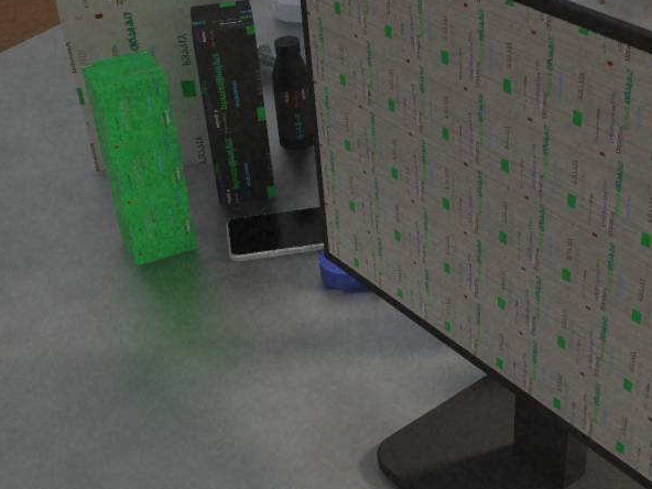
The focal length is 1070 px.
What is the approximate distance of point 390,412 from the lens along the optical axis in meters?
0.931

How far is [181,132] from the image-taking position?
1.276 m

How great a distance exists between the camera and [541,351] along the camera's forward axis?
0.764m

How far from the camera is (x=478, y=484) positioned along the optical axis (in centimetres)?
84.4

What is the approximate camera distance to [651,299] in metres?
0.648

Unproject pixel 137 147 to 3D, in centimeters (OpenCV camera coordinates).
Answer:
(-18.7, -9.7, 106.5)

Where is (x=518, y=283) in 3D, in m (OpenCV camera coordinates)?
(0.136, 0.028, 0.753)

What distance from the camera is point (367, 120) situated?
0.826 metres

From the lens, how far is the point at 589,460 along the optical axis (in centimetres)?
85.4

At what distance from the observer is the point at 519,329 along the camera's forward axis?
775 mm

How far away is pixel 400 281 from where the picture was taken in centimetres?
88.5

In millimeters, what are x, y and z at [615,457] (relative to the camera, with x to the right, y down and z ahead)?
(203, 150, 744)

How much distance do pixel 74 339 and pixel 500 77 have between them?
1.803 ft
